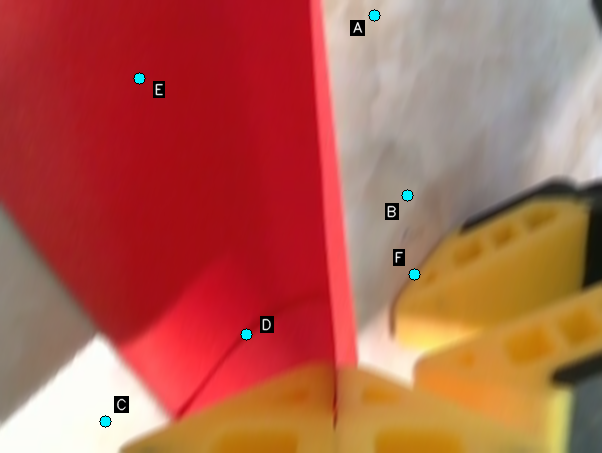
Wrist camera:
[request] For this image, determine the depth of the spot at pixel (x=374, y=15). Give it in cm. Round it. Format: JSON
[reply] {"estimate_cm": 14}
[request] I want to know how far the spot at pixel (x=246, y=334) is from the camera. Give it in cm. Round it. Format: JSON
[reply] {"estimate_cm": 13}
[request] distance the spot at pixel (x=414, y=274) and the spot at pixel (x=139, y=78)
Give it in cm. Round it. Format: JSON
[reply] {"estimate_cm": 11}
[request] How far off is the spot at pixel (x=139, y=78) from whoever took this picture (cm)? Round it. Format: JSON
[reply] {"estimate_cm": 10}
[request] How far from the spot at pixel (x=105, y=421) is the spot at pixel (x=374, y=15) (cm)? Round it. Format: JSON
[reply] {"estimate_cm": 11}
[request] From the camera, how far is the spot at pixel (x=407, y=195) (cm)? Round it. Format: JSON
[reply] {"estimate_cm": 17}
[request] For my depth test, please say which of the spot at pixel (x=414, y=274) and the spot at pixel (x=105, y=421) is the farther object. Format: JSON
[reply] {"estimate": "spot at pixel (x=414, y=274)"}
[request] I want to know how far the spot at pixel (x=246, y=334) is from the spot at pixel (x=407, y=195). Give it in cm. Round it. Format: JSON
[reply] {"estimate_cm": 7}
